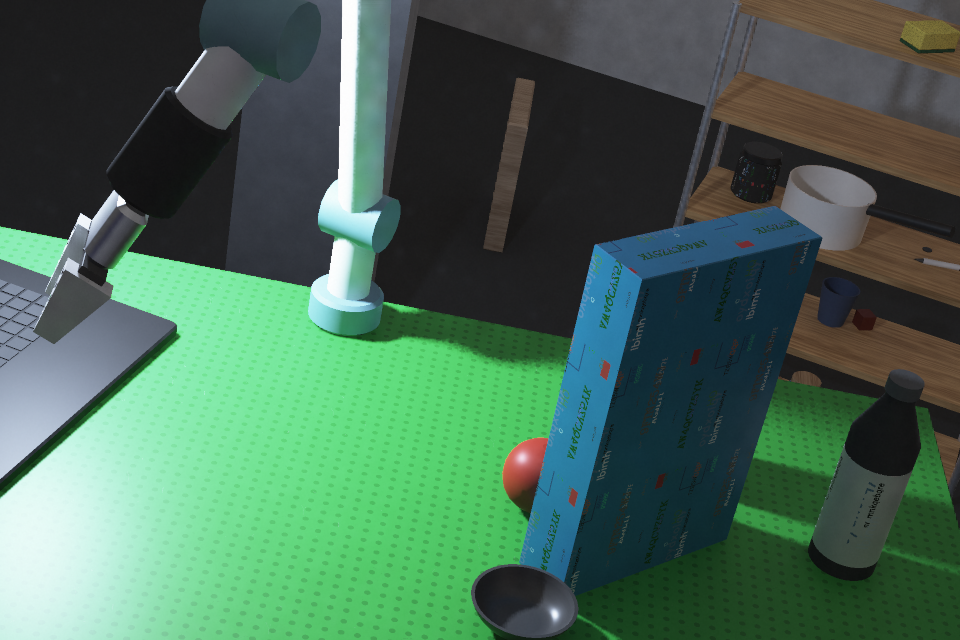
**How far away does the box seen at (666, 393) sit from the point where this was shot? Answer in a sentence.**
The camera is 4.3 feet from the box seen at (666, 393).

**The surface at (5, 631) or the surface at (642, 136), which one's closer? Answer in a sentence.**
It looks like the surface at (5, 631) is nearer.

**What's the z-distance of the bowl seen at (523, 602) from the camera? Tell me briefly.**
Maybe 4.4 feet.

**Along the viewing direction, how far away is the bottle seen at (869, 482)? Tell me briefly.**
About 4.6 feet.

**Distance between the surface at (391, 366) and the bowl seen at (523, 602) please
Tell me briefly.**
roughly 1.1 feet

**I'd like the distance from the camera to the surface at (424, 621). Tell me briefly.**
Approximately 4.3 feet.

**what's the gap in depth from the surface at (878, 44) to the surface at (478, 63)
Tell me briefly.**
Roughly 6.1 feet.

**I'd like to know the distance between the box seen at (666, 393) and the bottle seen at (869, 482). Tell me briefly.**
0.7 feet

